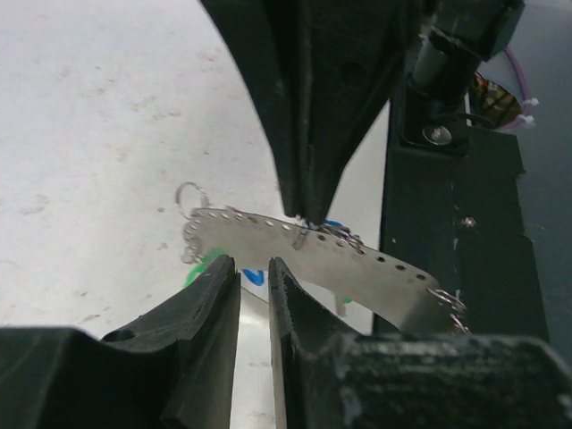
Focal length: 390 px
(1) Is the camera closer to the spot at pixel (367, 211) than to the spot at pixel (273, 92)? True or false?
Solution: false
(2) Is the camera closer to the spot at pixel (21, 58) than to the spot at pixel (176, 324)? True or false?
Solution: false
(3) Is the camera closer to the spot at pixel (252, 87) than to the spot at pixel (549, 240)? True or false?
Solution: true
